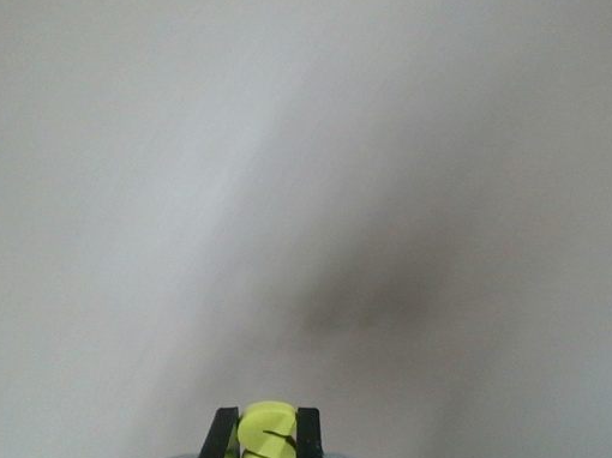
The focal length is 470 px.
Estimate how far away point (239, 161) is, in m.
0.242
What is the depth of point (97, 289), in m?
0.249
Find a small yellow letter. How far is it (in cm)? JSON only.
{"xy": [264, 443], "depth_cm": 14.2}
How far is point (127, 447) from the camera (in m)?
0.260
